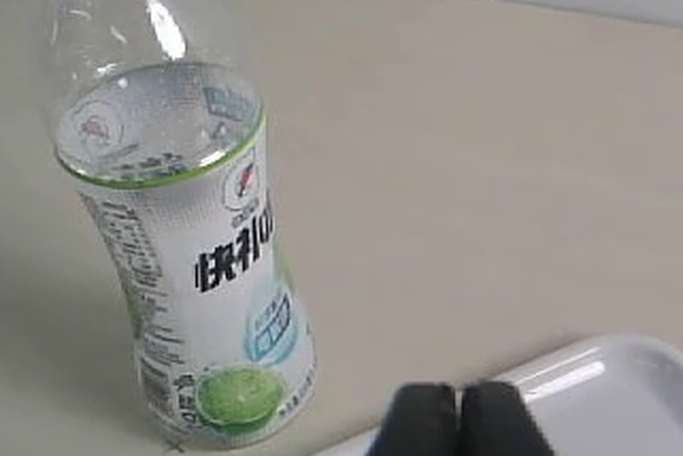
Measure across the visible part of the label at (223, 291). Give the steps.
True size ≈ 5.8 cm
Edge pixels: (132, 319), (288, 272)
Size in pixels = √((288 - 132)² + (319 - 272)²) = 163 px
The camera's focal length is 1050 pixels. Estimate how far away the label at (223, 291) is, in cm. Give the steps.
Depth = focal length × true size / size in pixels = 1050 × 5.8 / 163 = 37.4 cm
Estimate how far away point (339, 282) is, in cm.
48.1
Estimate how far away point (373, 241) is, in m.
0.502
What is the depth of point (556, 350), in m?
0.439
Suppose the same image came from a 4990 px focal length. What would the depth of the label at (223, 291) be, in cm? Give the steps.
Depth = focal length × true size / size in pixels = 4990 × 5.8 / 163 = 177.6 cm
